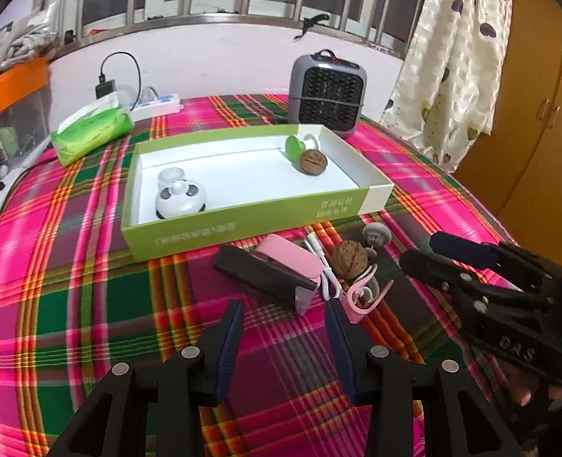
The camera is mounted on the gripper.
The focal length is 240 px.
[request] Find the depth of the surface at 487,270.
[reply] ~20.2 centimeters
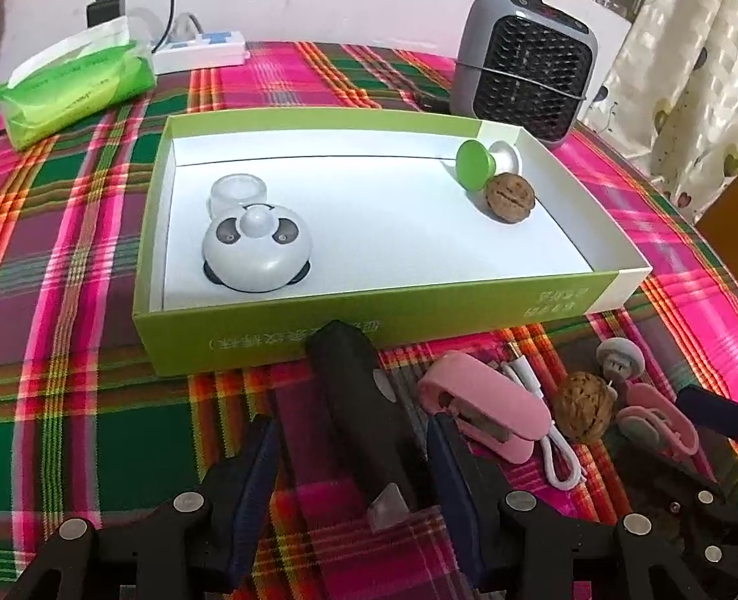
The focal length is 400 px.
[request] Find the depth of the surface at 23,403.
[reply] ~10.9 centimeters
